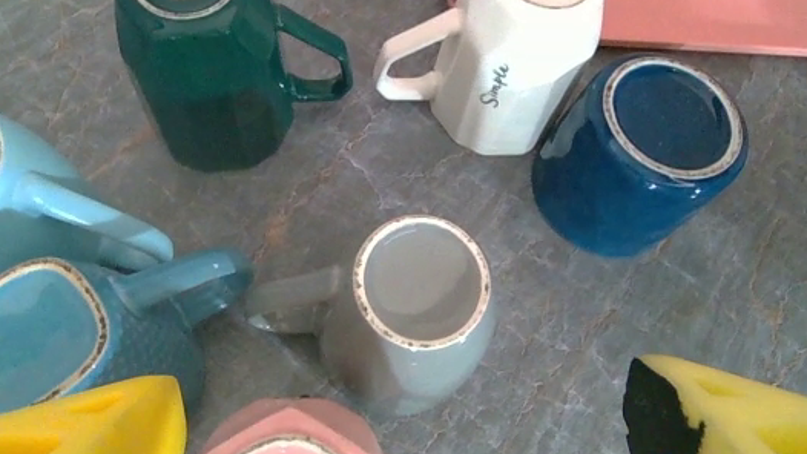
Prompt: To slide the dark blue mug near (x=649, y=144) to the horizontal centre of the photo, which way should it move, right or left? Return JSON.
Response: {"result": "left"}

Prompt: If I exchange the positions of the base-up white mug near (x=519, y=34) and the dark blue mug near (x=649, y=144), which way does the base-up white mug near (x=519, y=34) travel in this photo, left or right? Return JSON.
Response: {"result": "right"}

Prompt: Using top-left origin pixel coordinates, which of the base-up white mug near (x=519, y=34) or the dark blue mug near (x=649, y=144) has the minimum vertical coordinate? Return JSON.
Response: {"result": "the base-up white mug"}

